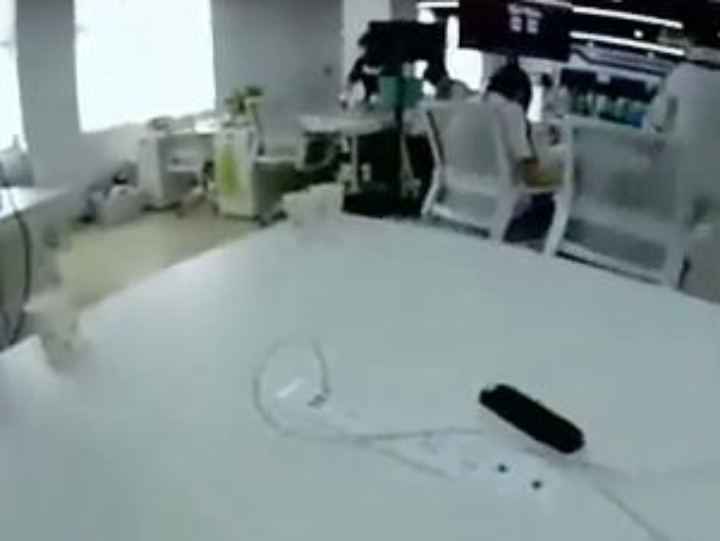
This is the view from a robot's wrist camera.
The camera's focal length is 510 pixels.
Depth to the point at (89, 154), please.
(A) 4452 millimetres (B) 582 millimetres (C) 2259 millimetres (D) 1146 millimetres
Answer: (A) 4452 millimetres
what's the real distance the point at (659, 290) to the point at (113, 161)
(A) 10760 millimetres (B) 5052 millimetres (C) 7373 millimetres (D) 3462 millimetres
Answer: (B) 5052 millimetres
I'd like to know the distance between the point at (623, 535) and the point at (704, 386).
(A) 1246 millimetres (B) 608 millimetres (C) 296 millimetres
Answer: (C) 296 millimetres
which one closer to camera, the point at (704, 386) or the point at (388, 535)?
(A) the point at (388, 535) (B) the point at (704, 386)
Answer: (A) the point at (388, 535)
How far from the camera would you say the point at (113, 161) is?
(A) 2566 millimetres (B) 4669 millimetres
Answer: (B) 4669 millimetres
